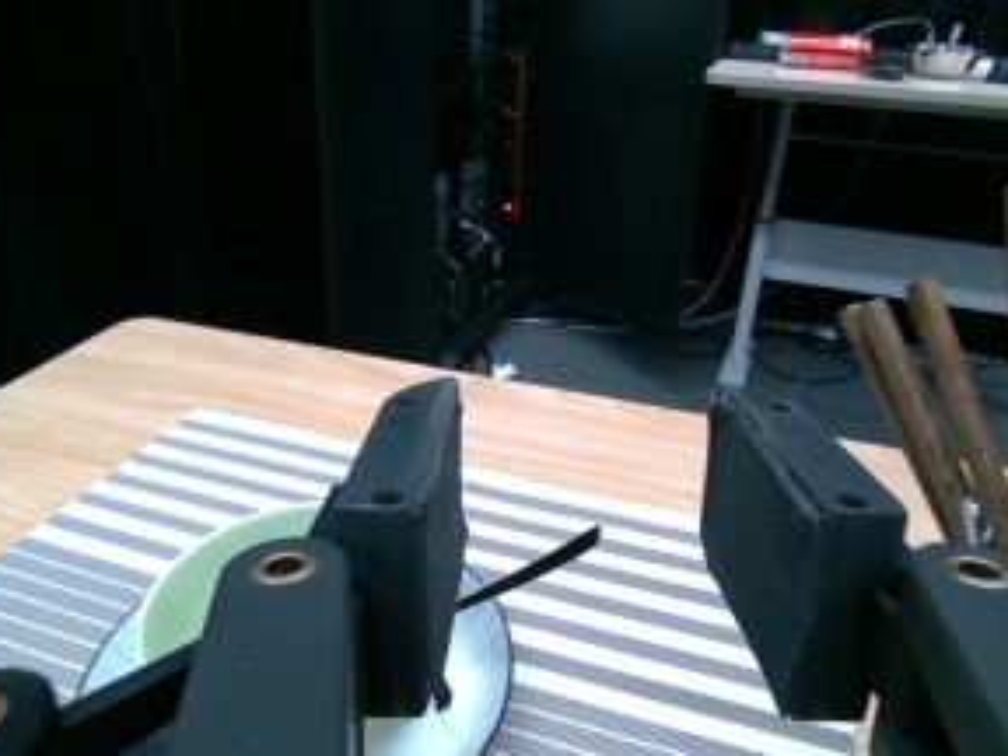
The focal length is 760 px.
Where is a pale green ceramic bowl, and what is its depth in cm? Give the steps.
Position in the image: (176, 603)
Opposite edges: (137, 645), (282, 508)
Size in pixels = sqrt((282 - 137)**2 + (645 - 508)**2) = 199 px
Actual size ~ 8.3 cm
Depth = focal length * actual size / size in pixels = 760 * 8.3 / 199 = 31.7 cm
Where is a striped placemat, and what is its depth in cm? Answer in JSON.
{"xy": [645, 747], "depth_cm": 32.5}
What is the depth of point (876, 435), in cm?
167.8
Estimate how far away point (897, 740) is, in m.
0.069
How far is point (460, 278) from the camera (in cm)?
180.4
